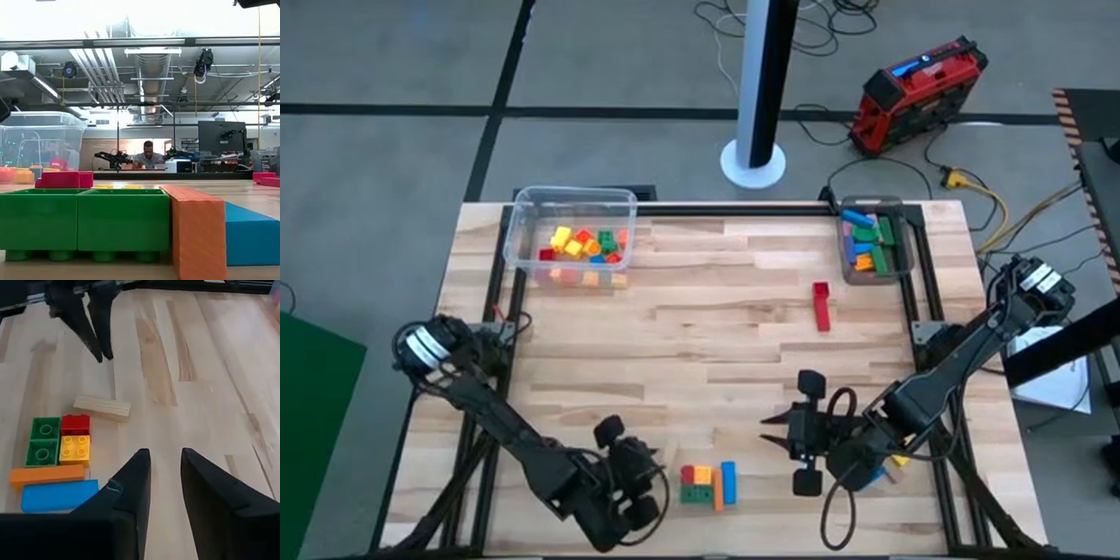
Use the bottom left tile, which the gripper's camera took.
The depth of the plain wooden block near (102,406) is 0.341 metres.
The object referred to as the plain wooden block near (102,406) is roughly 0.075 metres long.
